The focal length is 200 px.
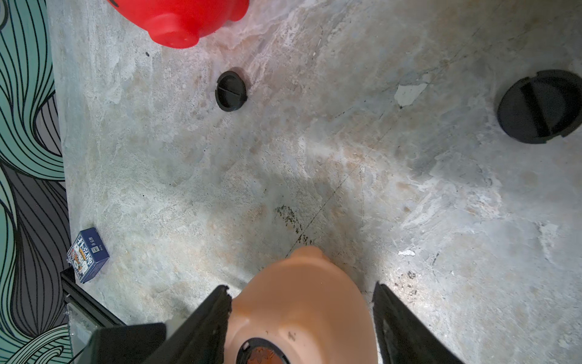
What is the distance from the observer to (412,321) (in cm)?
7.1

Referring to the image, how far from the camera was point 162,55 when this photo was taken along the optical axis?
0.785 feet

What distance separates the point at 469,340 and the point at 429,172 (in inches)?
4.82

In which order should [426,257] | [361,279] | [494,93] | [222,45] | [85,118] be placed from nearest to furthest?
1. [494,93]
2. [426,257]
3. [361,279]
4. [222,45]
5. [85,118]

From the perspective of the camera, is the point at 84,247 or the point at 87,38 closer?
the point at 87,38

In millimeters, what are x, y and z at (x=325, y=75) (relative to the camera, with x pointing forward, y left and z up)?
(170, -24, 81)

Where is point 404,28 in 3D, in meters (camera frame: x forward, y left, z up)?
(0.145, -0.077, 0.100)

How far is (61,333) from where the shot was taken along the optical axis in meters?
0.49

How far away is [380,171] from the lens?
0.533 ft

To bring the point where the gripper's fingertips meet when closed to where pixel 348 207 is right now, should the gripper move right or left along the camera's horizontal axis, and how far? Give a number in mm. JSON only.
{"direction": "right", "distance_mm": 44}

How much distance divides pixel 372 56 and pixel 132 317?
0.49 meters

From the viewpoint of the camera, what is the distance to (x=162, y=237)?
0.28 meters

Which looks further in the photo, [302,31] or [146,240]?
[146,240]

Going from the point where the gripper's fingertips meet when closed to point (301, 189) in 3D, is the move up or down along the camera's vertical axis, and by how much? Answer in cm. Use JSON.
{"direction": "up", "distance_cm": 4.2}

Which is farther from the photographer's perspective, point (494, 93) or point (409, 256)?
point (409, 256)

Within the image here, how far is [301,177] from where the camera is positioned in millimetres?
189

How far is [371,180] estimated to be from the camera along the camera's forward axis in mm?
166

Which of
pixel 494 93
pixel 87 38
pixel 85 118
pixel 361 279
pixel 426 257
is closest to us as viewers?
pixel 494 93

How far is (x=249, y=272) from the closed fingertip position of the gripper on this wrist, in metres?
0.15

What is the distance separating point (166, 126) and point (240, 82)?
12.2 cm

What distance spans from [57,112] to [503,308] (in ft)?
2.11

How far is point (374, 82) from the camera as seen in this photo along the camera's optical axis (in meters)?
0.16

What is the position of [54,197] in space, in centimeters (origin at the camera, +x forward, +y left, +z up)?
(41.5, 49.2, -3.5)

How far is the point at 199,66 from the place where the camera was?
0.22m

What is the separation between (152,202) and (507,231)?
0.37 m

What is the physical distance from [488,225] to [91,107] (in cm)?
49.8

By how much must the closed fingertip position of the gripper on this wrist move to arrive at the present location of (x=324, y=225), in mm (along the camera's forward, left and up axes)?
(91, -25, 12)
